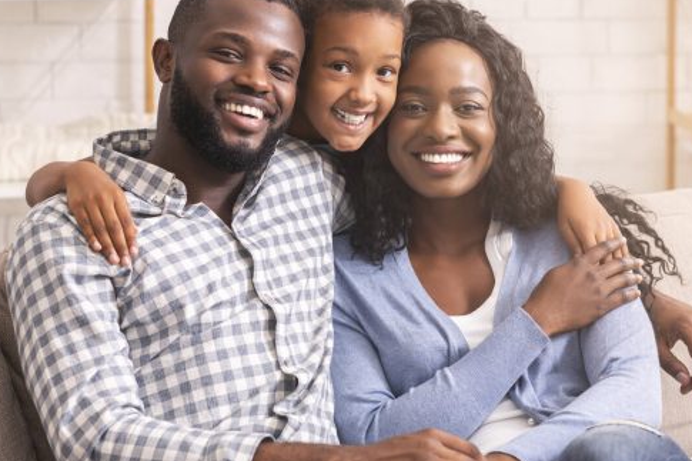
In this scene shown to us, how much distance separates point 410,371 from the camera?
340 cm

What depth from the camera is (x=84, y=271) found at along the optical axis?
2952mm

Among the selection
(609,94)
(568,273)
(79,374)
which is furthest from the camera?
(609,94)

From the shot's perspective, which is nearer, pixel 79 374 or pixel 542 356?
pixel 79 374

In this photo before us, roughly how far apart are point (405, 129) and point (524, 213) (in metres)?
0.21

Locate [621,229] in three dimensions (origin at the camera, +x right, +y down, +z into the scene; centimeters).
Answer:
(41, 0, 376)

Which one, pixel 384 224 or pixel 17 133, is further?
pixel 17 133

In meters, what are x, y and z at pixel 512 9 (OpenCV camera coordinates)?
(0.46, -0.60, 6.84)

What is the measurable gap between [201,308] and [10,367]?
0.40 m

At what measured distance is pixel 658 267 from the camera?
3890 mm

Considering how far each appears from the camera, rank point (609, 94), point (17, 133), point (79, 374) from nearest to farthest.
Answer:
point (79, 374) < point (17, 133) < point (609, 94)

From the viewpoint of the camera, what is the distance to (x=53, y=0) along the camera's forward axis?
644 cm

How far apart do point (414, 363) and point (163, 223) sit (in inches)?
17.0

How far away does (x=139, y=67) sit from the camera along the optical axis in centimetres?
657

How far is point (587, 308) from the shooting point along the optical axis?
11.0ft

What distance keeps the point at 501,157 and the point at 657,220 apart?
1.72 feet

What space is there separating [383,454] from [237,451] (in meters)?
0.16

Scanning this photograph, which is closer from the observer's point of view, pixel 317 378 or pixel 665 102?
pixel 317 378

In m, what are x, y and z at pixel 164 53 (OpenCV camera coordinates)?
(-0.24, -0.24, 3.37)

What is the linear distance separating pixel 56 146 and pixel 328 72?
229cm

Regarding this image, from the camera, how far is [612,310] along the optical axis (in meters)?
3.40

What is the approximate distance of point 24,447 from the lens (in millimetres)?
3254

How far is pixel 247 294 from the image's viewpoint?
3.19 metres
